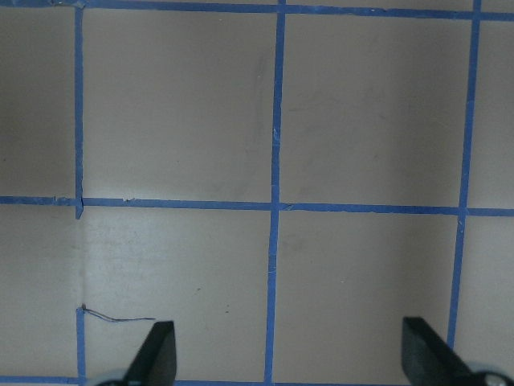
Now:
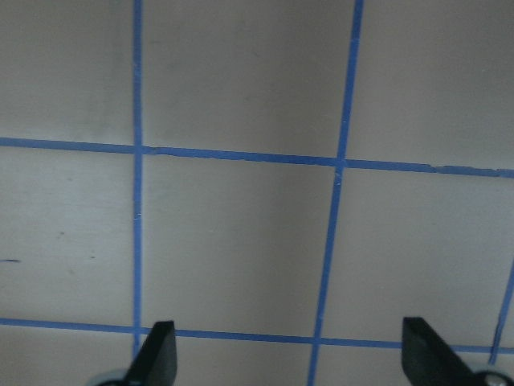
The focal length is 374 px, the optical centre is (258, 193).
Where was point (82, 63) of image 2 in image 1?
[227, 131]
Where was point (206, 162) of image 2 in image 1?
[337, 216]
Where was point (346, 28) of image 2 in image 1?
[463, 92]
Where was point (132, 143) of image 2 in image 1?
[270, 200]
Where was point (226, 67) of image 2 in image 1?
[356, 130]
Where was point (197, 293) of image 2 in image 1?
[328, 345]
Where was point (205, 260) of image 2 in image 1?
[335, 311]
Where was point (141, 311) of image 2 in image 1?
[273, 365]
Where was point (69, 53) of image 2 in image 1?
[216, 123]
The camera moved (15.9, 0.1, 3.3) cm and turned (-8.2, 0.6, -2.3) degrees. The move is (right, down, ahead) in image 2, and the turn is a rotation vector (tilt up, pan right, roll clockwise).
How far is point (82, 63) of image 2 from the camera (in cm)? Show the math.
In image 1: (227, 131)
Lens distortion: small
With the camera's turn undone = (227, 131) rotated by (8.2, -0.6, 2.3) degrees = (226, 73)
Disparity in x = 226 - 82 = 144 px
Pixels from centre = 226 - 258 = -32 px
Depth = (focal length · move right - pixels from centre · move ahead) / disparity = (374 · 15.9 - (-32) · 3.3) / 144 = (5946.6 - (-105.6)) / 144 = 6052.2 / 144 = 42.0 cm
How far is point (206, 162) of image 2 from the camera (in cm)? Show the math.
In image 1: (337, 216)
Lens distortion: small
With the camera's turn undone = (337, 216) rotated by (8.2, -0.6, 2.3) degrees = (333, 165)
Disparity in x = 333 - 206 = 127 px
Pixels from centre = 333 - 258 = 75 px
Depth = (focal length · move right - pixels from centre · move ahead) / disparity = (374 · 15.9 - 75 · 3.3) / 127 = (5946.6 - 247.5) / 127 = 5699.1 / 127 = 44.9 cm
